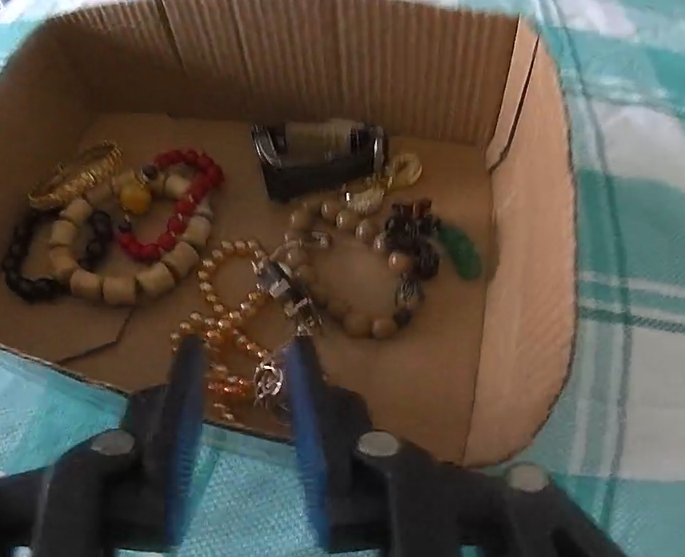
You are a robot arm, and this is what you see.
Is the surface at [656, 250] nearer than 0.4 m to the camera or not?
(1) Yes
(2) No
1
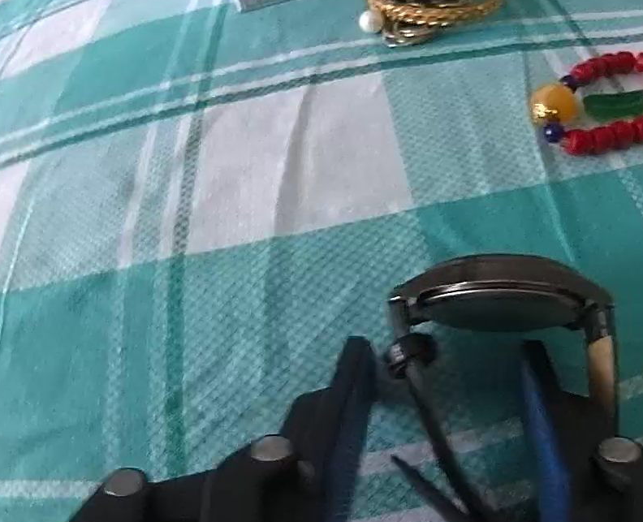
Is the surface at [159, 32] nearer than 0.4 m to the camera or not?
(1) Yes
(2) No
1
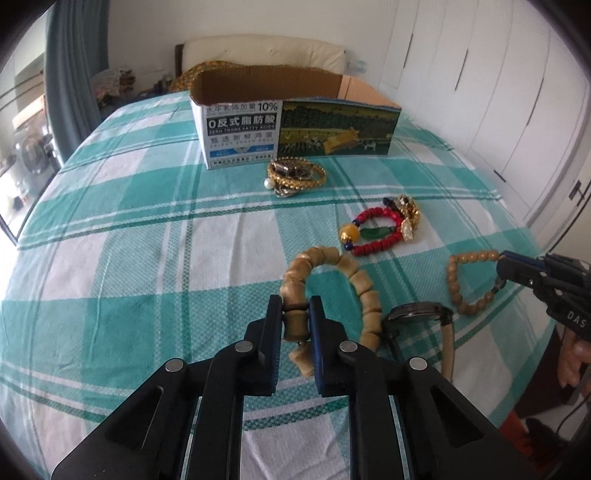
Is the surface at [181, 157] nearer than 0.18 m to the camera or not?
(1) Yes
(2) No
2
